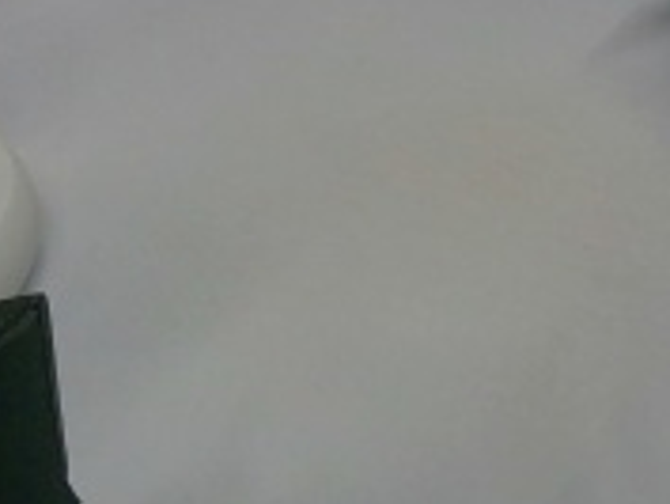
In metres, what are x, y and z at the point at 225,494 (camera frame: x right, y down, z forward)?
(-0.027, 0.061, 0.206)

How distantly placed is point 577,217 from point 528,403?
0.086 meters

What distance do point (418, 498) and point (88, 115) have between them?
0.212 metres

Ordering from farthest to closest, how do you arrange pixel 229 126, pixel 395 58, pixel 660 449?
pixel 395 58 > pixel 229 126 > pixel 660 449

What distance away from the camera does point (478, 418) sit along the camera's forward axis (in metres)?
0.221

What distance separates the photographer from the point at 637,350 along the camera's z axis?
0.238 m

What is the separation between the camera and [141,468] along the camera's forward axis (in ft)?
0.698

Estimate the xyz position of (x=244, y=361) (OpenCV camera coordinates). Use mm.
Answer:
(-26, 32, 239)

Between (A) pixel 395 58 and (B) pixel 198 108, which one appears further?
(A) pixel 395 58

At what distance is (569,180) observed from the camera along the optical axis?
30.0 cm

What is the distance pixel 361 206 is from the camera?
0.955ft

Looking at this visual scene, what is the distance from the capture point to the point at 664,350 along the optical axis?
0.780ft

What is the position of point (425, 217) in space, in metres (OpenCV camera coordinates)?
(0.032, -0.012, 0.286)

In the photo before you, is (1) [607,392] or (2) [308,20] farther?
(2) [308,20]

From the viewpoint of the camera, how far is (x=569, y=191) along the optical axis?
29.5 cm

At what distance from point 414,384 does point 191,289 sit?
0.078 meters

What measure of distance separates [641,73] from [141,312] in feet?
0.779

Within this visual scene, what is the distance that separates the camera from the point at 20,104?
1.126 ft

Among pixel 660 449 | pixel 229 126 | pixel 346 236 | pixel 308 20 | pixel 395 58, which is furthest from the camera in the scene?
pixel 308 20

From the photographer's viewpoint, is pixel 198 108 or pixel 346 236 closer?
pixel 346 236

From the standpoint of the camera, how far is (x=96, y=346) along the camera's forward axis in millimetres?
245

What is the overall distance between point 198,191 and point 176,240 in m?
0.027

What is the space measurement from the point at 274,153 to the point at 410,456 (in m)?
0.143
